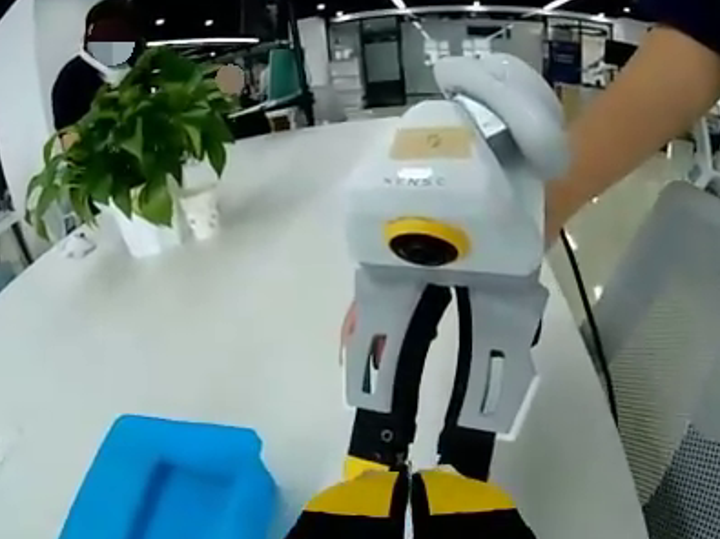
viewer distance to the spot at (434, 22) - 488.5 centimetres.
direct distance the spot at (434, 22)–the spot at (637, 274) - 600.7 centimetres.
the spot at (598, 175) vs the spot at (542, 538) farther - The spot at (598, 175).
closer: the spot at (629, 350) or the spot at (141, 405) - The spot at (629, 350).
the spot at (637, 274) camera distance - 26.7 centimetres.
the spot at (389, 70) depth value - 529.8 centimetres.
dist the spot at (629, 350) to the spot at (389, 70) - 592.6 centimetres.
